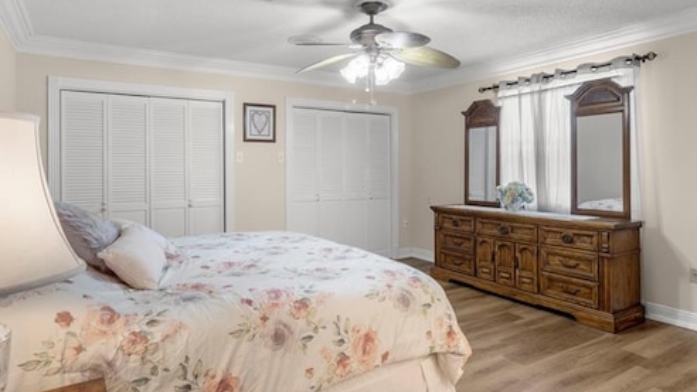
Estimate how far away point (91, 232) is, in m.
1.987
